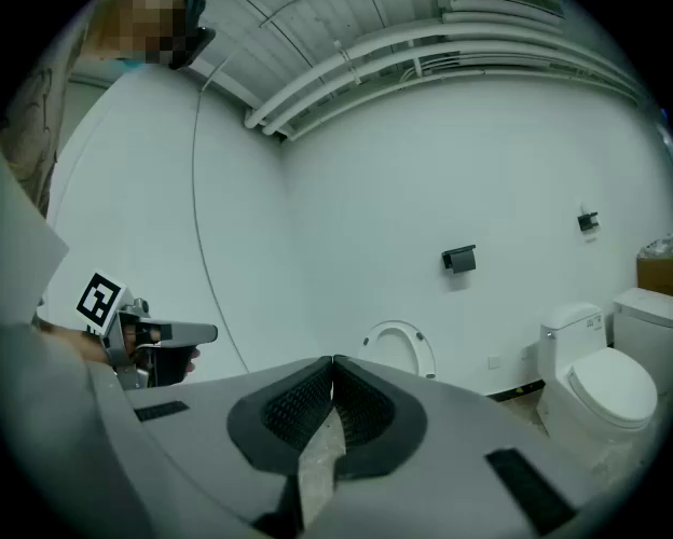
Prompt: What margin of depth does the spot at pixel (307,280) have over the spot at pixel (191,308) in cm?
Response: roughly 71.0 centimeters

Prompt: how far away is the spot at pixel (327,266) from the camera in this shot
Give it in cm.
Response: roughly 119.4 centimeters

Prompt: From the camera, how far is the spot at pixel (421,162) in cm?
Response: roughly 89.4 centimeters

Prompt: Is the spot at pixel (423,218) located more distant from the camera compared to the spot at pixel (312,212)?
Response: no

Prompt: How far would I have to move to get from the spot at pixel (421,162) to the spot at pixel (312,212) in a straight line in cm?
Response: roughly 86.9 centimeters

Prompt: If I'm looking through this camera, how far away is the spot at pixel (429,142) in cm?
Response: roughly 85.6 centimeters

